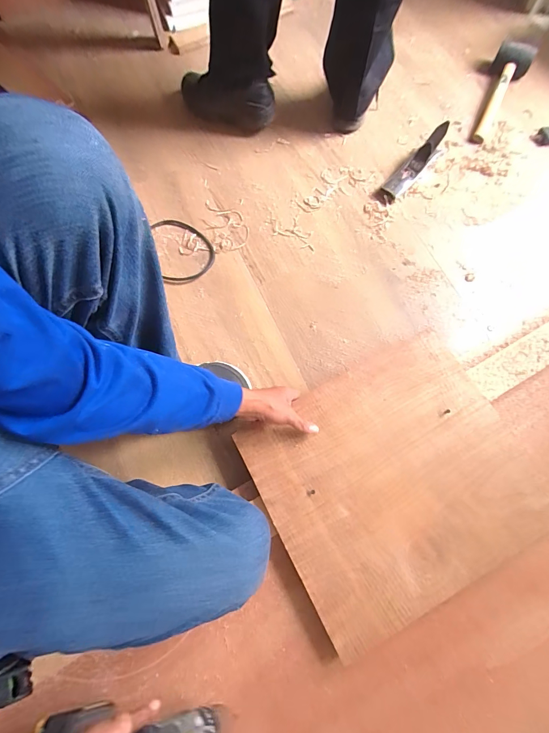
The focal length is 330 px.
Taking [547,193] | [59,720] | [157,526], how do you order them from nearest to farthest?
[157,526]
[59,720]
[547,193]

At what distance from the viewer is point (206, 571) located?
366 mm

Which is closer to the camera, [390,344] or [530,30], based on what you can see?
[390,344]

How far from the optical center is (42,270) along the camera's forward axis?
264mm

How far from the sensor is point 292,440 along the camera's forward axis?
24.46 inches

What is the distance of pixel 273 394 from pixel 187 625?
1.071 ft

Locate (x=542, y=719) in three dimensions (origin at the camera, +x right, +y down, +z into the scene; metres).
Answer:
(0.406, 0.533, 0.500)

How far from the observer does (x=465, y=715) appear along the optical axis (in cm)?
50.6

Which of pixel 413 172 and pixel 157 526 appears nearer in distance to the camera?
pixel 157 526

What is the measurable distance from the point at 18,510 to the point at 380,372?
57.0 cm

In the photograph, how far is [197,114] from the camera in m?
0.903

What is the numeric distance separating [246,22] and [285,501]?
0.990m

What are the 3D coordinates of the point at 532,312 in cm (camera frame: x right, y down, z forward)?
(55.2, -11.5, 71.1)

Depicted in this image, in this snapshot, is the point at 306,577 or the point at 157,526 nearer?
the point at 157,526

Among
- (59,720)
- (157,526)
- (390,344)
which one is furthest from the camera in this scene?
(390,344)

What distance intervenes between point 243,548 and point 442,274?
700mm

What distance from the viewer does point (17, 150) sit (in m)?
0.218

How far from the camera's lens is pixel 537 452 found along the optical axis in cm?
61.2

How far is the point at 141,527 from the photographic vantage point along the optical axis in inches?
14.33

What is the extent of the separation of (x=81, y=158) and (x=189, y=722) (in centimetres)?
61.6

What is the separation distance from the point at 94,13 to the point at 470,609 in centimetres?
171.4

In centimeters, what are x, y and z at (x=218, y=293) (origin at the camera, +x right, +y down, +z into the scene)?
(-12.8, -17.0, 77.4)

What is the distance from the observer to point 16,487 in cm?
32.0
